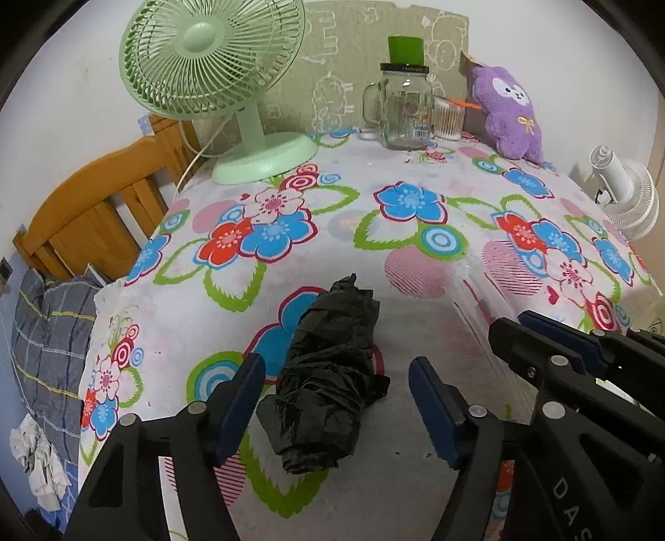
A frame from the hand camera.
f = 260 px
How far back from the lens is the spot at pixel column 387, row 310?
Roughly 16.4 centimetres.
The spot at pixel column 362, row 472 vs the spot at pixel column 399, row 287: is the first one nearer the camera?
Yes.
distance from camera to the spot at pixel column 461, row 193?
Roughly 24.9 centimetres.
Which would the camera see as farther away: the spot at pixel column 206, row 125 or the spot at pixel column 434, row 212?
The spot at pixel column 206, row 125.
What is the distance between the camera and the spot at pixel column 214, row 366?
Roughly 14.8 centimetres.
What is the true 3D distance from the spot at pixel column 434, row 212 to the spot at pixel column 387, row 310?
Roughly 12.6 centimetres.
